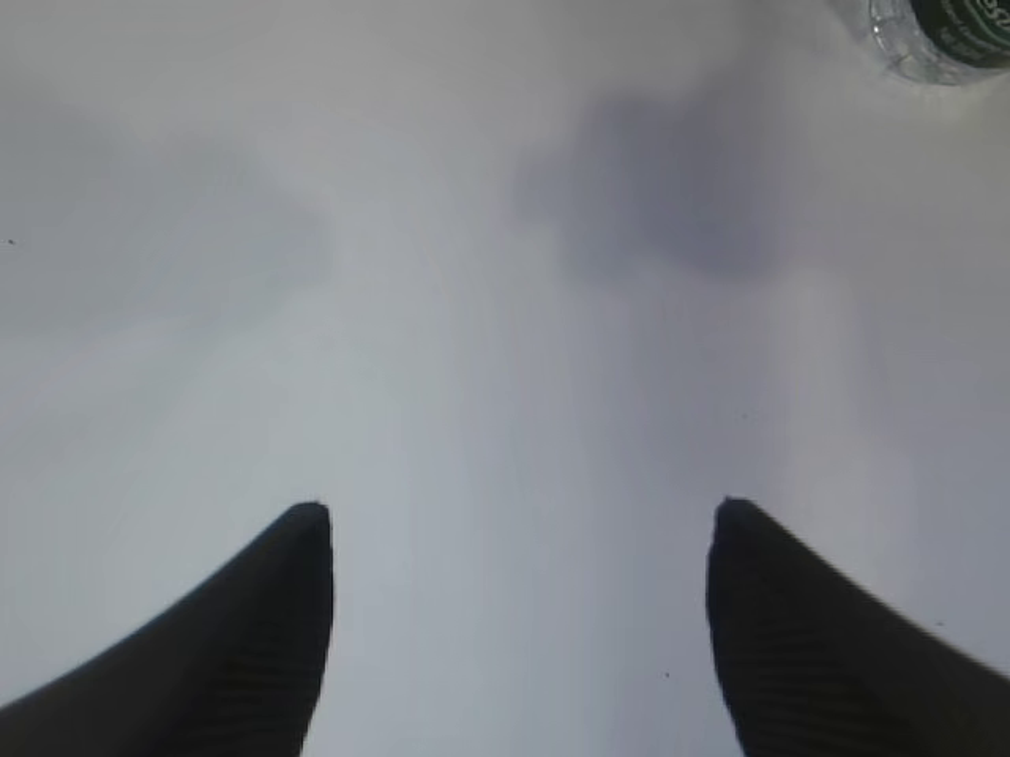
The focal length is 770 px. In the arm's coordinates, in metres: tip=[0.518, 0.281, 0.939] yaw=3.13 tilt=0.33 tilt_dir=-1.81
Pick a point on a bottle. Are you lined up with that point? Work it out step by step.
Bottle: at (935, 40)
Spot straight below the gripper: (479, 420)
Error right in the image ≈ 0.150 m
Error up in the image ≈ 0.130 m
Image right, in the arm's axes = (cos(yaw), sin(yaw)) = (cos(3.13), sin(3.13)) = (-1.000, 0.012)
Image up, in the arm's axes = (-sin(yaw), cos(yaw)) = (-0.012, -1.000)
Move = error right · image right + error up · image up = 0.150 · (-1.000, 0.012) + 0.130 · (-0.012, -1.000) = (-0.152, -0.128) m
Goal = tip + move = (0.518, 0.281) + (-0.152, -0.128) = (0.366, 0.153) m
Distance to move = √((-0.152)² + (-0.128)²) = 0.199 m
Lined up (within 0.02 m)? 0.199 ≥ 0.02, so no
